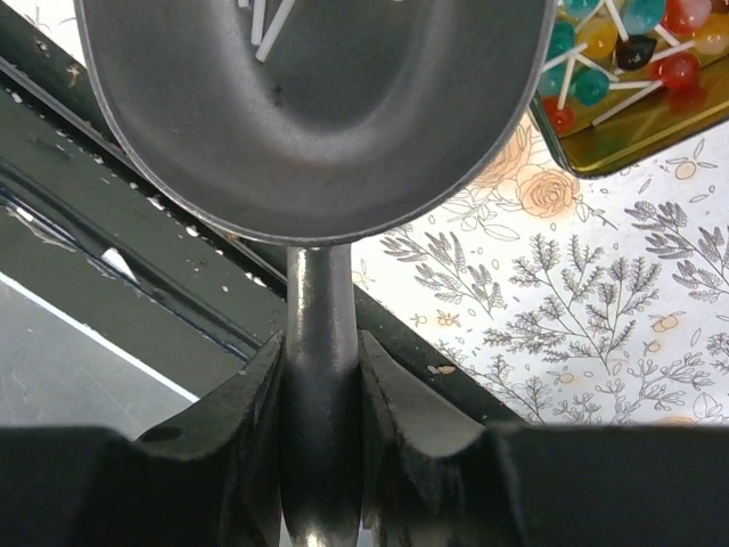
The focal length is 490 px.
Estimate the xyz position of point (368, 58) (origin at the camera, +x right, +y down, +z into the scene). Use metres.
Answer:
(0.001, -0.050, 0.114)

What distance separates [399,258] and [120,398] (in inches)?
9.80

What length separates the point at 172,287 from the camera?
31.2 cm

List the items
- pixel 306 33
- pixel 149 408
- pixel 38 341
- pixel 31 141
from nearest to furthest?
pixel 306 33, pixel 31 141, pixel 38 341, pixel 149 408

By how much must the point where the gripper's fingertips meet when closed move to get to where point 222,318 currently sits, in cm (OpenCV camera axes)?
(-8.3, 1.0, 17.6)

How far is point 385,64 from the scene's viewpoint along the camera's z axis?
0.11 metres

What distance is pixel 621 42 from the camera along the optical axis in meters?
0.21

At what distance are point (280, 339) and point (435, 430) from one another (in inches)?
2.54

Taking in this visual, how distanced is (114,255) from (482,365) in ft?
0.82

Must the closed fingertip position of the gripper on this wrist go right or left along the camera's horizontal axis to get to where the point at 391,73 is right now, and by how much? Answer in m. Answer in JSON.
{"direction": "right", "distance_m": 0.019}

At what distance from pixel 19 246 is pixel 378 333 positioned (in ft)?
0.78

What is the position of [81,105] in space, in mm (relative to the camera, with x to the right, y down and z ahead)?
(-153, -91, 255)

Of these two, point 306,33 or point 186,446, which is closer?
point 186,446

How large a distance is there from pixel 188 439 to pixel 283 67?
0.09 metres

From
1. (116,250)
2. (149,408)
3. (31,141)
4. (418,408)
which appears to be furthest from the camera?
(149,408)

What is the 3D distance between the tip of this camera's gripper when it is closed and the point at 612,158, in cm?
14.6

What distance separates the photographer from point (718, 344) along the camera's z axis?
12.53 inches

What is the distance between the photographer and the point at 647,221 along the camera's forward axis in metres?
0.27

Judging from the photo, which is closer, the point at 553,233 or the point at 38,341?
the point at 553,233

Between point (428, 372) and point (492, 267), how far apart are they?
0.10 meters

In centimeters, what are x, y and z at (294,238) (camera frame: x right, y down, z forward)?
(-1.4, -0.7, 9.8)

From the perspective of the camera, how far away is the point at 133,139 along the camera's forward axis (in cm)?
8.9

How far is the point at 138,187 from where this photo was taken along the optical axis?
0.27 meters

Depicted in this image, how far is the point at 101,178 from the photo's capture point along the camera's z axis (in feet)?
0.89

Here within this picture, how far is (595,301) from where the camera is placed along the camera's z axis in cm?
30.4

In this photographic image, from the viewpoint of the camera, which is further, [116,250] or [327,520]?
[116,250]

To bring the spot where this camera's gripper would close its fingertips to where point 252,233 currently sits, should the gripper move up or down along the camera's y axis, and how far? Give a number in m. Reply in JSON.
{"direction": "up", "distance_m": 0.028}
